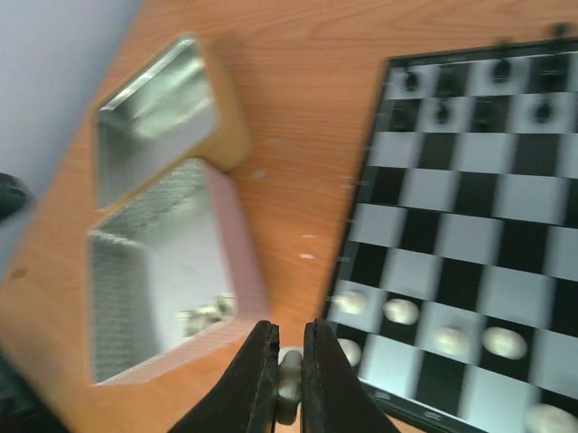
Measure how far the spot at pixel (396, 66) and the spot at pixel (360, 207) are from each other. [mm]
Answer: 135 mm
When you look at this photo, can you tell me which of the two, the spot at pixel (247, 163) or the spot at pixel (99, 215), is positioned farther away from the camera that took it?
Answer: The spot at pixel (99, 215)
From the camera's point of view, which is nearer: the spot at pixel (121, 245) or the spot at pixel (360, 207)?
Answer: The spot at pixel (360, 207)
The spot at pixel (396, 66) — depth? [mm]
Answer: 313 mm
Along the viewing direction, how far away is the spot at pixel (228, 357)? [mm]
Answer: 316 mm
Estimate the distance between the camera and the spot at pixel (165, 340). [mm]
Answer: 355 mm
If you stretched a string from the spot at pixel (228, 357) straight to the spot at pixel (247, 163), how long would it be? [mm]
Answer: 196 mm
